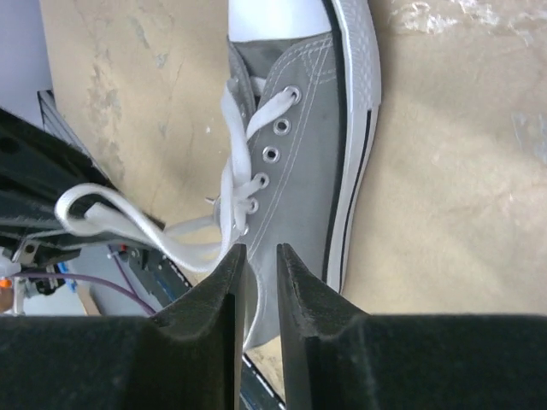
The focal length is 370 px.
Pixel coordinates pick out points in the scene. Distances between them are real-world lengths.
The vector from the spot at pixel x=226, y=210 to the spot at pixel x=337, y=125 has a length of 7.4 centimeters.
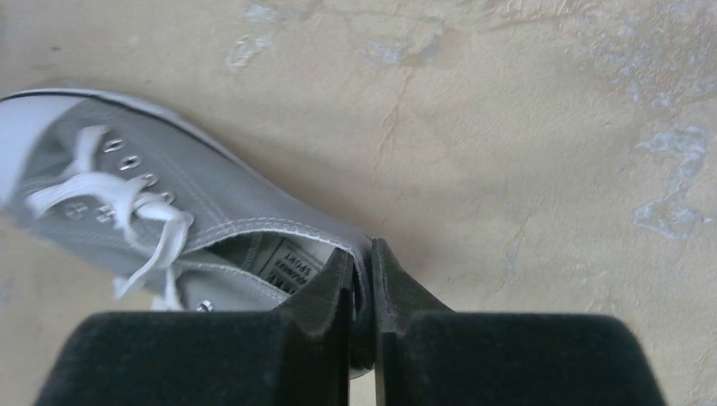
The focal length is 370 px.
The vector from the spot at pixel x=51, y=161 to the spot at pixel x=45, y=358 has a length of 17.3 centimeters.
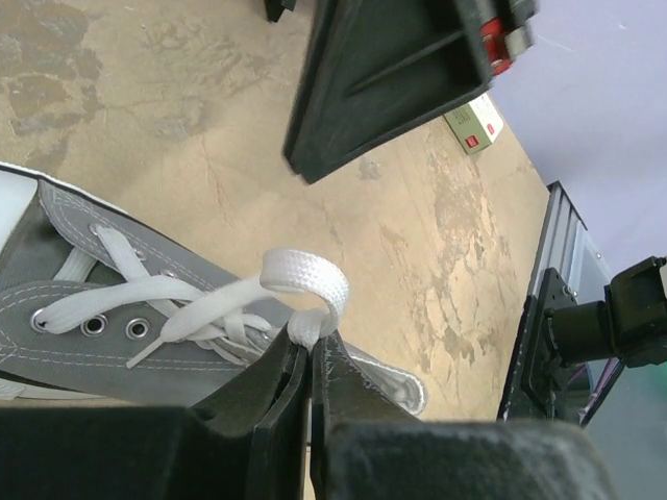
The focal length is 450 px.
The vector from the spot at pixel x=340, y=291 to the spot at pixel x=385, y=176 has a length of 30.7 centimeters.
